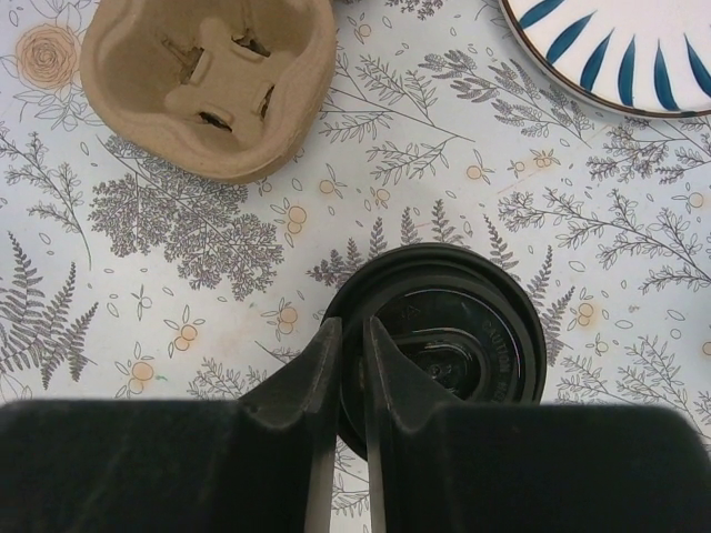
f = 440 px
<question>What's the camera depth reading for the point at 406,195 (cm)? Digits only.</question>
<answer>26.1</answer>
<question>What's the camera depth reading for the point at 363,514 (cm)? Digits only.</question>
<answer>26.1</answer>
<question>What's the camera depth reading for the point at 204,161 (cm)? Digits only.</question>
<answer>19.5</answer>
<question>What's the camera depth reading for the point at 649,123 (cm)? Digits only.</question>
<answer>26.1</answer>
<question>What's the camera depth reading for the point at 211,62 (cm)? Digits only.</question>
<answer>23.7</answer>
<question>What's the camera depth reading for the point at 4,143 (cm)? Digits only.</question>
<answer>26.2</answer>
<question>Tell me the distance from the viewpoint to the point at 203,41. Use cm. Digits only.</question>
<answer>23.4</answer>
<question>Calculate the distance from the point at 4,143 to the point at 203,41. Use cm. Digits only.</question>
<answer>14.1</answer>
